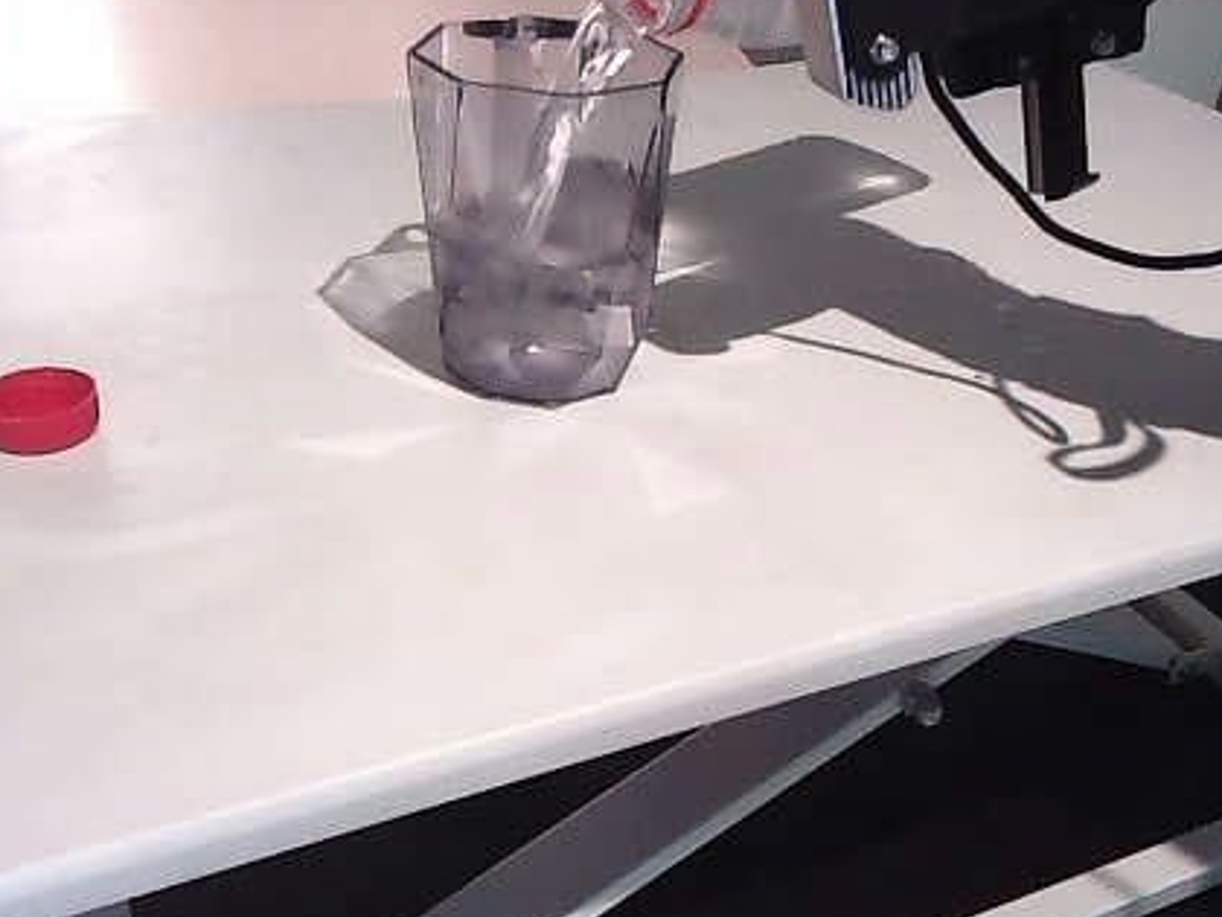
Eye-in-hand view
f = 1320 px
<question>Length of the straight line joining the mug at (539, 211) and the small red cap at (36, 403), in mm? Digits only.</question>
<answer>159</answer>
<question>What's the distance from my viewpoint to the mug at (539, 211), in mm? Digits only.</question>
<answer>393</answer>
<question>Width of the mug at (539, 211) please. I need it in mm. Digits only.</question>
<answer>74</answer>
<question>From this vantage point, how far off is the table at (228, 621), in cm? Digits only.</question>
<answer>33.0</answer>
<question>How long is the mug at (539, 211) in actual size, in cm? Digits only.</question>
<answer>12.3</answer>
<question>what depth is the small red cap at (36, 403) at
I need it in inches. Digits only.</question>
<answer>15.4</answer>
